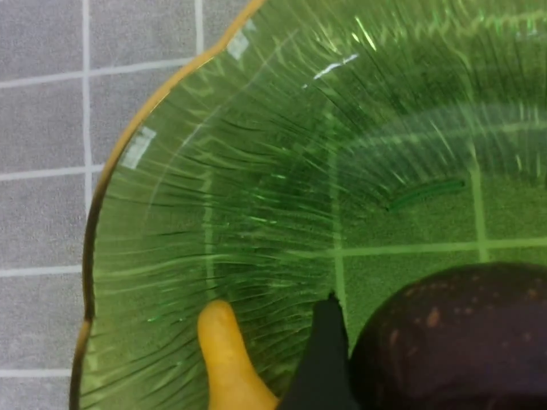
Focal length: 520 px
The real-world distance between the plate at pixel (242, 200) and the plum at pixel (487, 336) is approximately 0.12 m.
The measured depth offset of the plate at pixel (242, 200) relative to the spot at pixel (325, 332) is 0.09 m.
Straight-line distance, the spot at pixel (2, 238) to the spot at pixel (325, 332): 0.17 m.
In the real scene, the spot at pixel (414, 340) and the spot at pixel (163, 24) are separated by 0.17 m, point to point.
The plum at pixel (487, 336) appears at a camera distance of 0.08 m.
